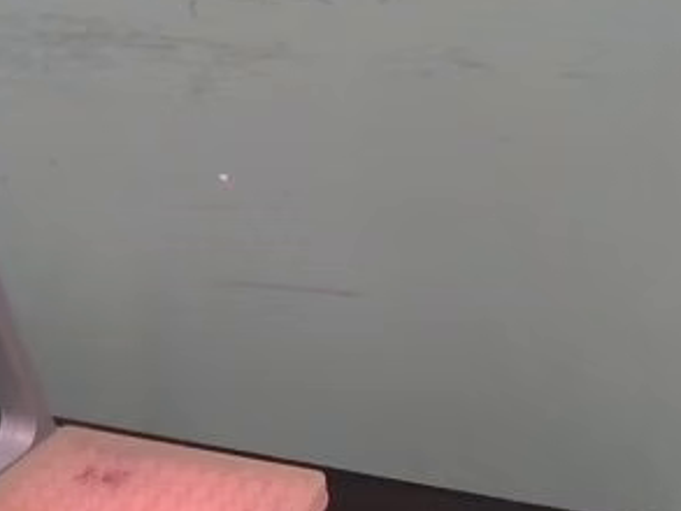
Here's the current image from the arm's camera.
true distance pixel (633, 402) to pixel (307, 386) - 0.256 m
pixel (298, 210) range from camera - 0.704 m
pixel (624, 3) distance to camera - 0.587 m
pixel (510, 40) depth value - 0.616 m
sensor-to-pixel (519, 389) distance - 0.696 m
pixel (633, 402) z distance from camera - 0.671 m
